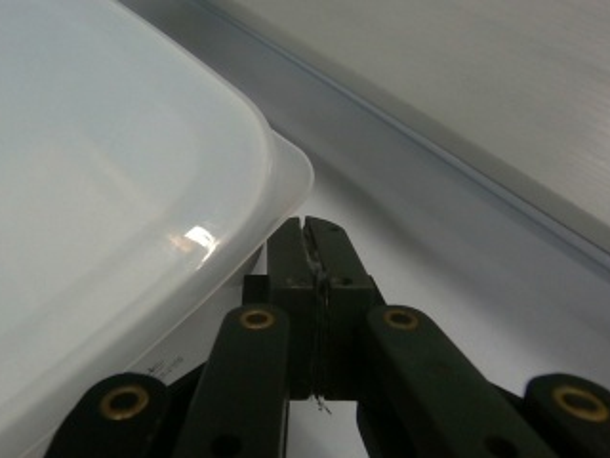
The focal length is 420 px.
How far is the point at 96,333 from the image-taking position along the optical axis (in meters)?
0.102

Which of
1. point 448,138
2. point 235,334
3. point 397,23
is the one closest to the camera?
point 235,334

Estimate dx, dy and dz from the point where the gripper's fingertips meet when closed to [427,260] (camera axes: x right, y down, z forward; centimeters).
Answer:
(4.2, 0.4, 3.1)

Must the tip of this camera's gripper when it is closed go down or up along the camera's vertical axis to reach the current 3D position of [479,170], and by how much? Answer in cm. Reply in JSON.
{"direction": "up", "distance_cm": 2.7}

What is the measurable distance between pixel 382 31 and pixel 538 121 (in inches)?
2.88

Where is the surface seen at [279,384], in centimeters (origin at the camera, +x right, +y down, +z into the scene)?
(-0.4, 2.1, 5.7)

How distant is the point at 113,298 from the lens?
110mm

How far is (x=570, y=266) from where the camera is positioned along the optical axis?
144 mm

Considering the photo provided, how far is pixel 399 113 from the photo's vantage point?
0.535 feet

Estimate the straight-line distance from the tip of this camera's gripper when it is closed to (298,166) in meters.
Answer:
0.057

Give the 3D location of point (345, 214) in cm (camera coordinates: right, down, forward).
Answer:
(1.4, -0.5, 15.2)

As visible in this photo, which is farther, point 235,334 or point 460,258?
point 460,258

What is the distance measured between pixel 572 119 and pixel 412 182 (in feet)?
0.196

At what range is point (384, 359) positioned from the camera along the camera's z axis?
65mm

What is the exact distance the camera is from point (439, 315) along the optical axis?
0.440ft

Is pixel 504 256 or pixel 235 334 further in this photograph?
pixel 504 256

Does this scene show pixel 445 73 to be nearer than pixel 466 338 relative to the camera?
No

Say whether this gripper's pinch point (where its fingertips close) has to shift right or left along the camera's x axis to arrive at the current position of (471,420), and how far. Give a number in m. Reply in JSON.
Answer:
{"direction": "right", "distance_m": 0.022}

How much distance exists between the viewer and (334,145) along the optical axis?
168 mm

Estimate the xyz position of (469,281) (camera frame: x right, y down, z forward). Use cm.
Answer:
(5.3, 1.7, 14.0)

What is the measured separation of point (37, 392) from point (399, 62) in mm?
166

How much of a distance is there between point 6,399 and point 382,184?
0.133m

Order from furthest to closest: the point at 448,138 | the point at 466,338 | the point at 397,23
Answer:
the point at 397,23 > the point at 448,138 > the point at 466,338

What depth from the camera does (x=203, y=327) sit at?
0.114m

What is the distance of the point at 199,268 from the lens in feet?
0.379

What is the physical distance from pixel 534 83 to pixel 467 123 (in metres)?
0.037

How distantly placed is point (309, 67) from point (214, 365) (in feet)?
0.514
